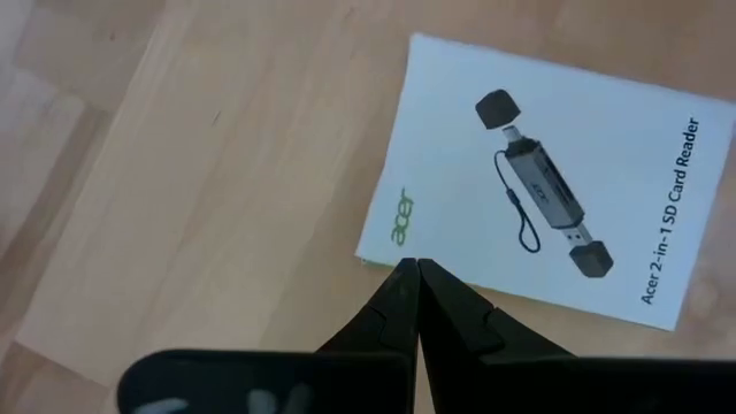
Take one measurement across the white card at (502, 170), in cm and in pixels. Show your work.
Actual span ≈ 11.3 cm
Opposite edges: (390, 145), (706, 218)
Span in pixels = √((706 − 390)² + (218 − 145)²) = 324 px
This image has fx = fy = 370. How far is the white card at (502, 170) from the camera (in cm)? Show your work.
Depth = focal length × actual span / span in pixels = 370 × 11.3 / 324 = 12.9 cm
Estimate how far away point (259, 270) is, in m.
0.14
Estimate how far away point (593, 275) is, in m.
0.13
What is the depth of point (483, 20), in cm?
14.0
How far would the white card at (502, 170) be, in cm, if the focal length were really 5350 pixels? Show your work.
Depth = focal length × actual span / span in pixels = 5350 × 11.3 / 324 = 186.6 cm
